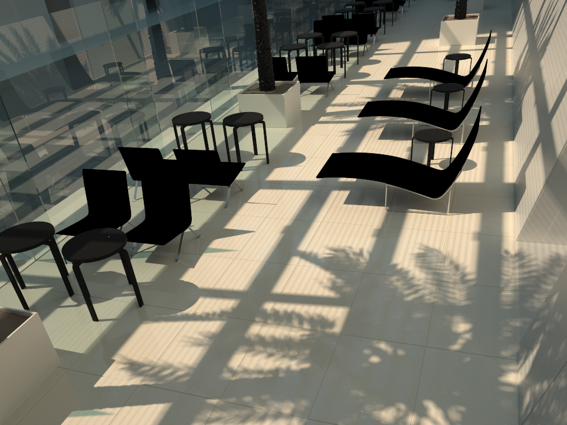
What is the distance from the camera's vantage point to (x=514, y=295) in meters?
5.32

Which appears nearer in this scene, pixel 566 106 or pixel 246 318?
pixel 246 318

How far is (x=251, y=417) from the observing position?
411 centimetres

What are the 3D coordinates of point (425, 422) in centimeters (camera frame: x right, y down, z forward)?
(115, 167, 392)

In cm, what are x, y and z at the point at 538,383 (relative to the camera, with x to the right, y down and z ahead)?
(194, 128, 375)

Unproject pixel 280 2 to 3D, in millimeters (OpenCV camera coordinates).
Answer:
(-86, -5434, 14940)

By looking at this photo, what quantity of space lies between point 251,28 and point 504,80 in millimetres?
5946

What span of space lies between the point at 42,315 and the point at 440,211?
5.19 m

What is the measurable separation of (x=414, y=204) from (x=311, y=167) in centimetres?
215

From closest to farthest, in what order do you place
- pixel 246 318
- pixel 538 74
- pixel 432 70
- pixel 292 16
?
pixel 246 318, pixel 538 74, pixel 432 70, pixel 292 16

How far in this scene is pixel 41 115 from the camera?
275 inches

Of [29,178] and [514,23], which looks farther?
[514,23]

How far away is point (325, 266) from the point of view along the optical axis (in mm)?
6137

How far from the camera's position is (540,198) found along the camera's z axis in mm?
5986

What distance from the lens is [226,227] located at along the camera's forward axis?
7.24 meters

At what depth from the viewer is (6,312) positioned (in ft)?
15.6

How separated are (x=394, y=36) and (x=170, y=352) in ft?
51.5

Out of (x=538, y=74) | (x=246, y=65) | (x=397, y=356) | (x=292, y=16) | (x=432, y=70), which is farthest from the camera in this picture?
(x=292, y=16)

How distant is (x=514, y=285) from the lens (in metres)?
5.48

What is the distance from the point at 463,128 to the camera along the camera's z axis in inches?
360

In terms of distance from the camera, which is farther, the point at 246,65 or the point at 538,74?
the point at 246,65

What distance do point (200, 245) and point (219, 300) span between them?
134cm

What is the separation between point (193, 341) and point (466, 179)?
16.4 ft
